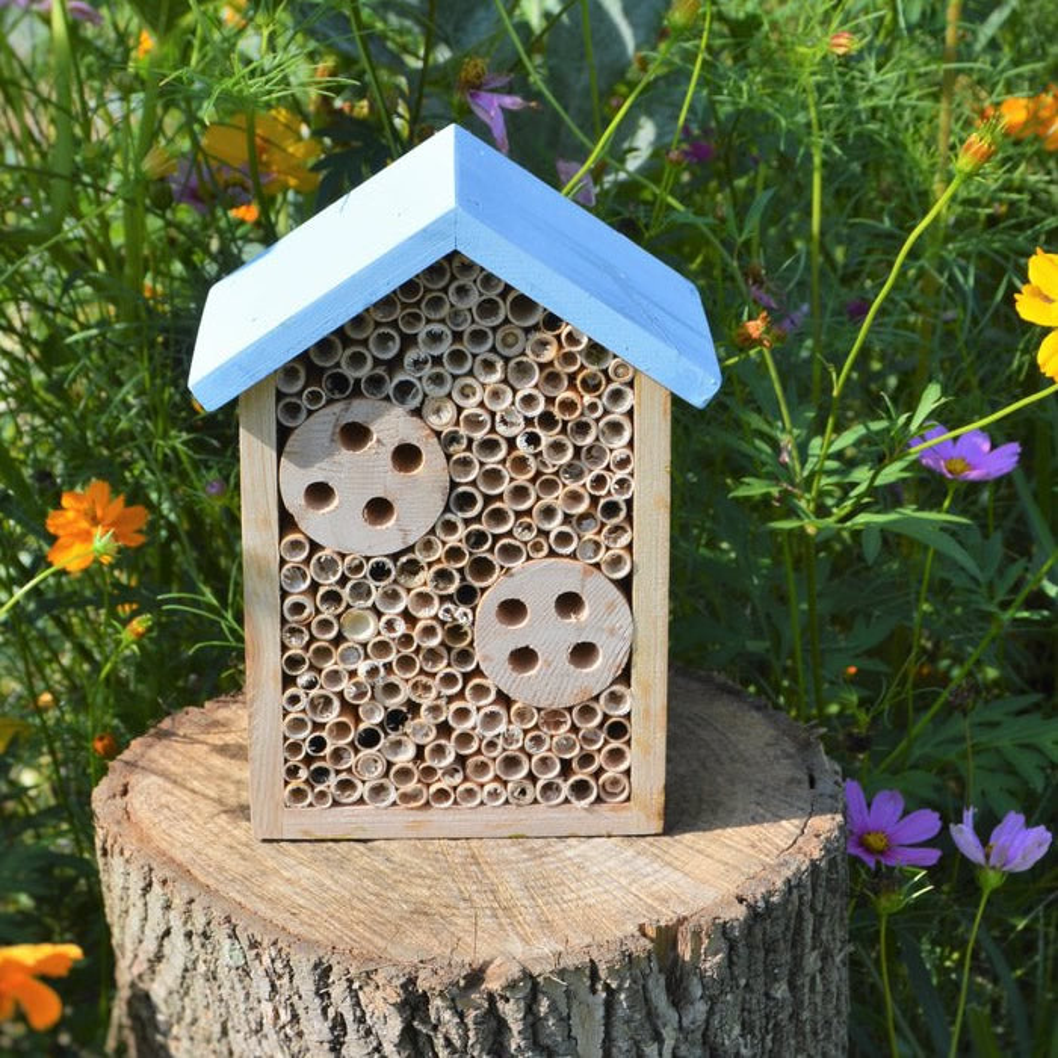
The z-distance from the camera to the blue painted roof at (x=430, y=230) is 853 mm.
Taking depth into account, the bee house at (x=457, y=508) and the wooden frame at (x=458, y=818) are 119 mm apart.
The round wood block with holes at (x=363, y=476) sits 891 mm from the camera.
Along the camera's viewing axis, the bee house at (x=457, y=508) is 902 mm out.
